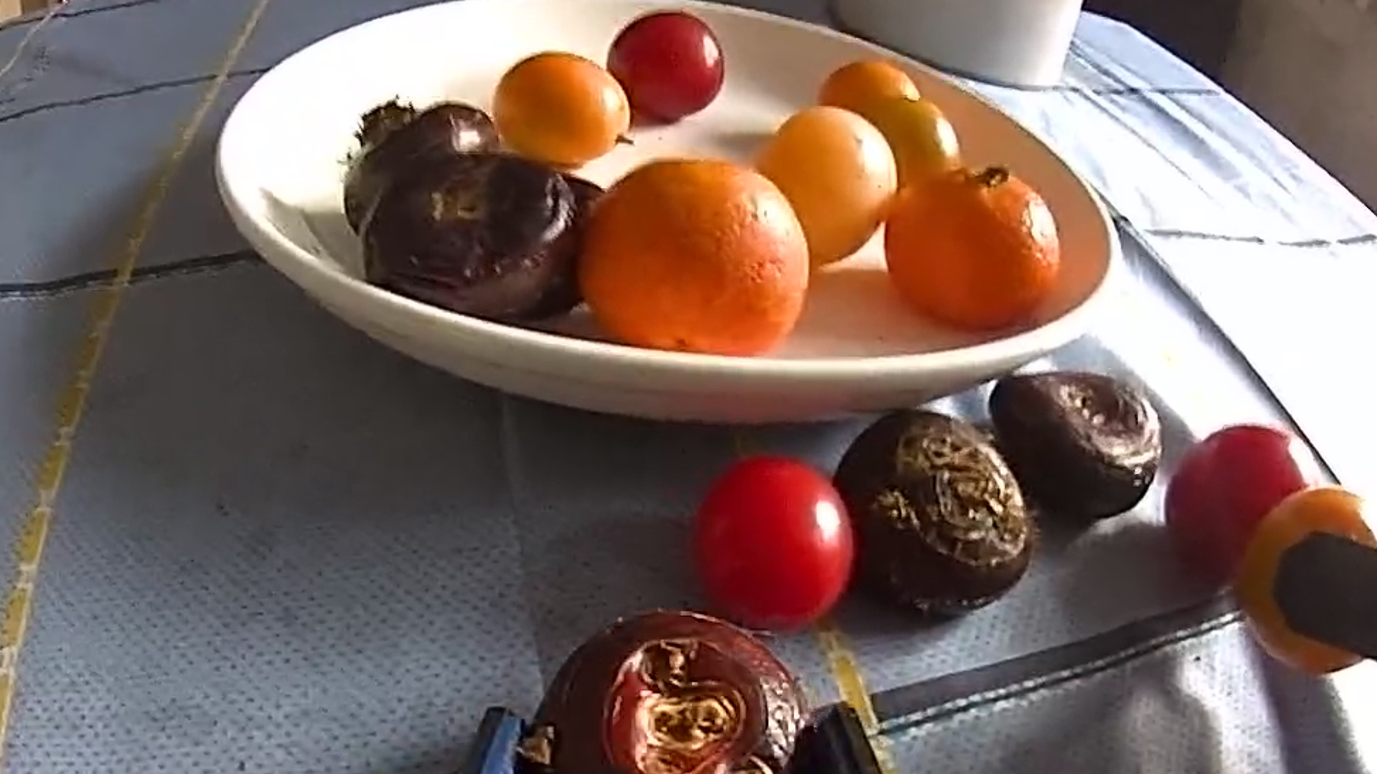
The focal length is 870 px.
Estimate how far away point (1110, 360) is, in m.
0.237
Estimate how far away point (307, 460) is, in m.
0.174
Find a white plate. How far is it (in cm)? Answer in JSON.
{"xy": [259, 145], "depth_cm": 20.1}
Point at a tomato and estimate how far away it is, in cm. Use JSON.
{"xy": [770, 541], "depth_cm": 14.5}
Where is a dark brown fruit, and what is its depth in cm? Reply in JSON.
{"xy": [661, 746], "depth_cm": 11.0}
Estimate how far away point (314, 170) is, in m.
0.222
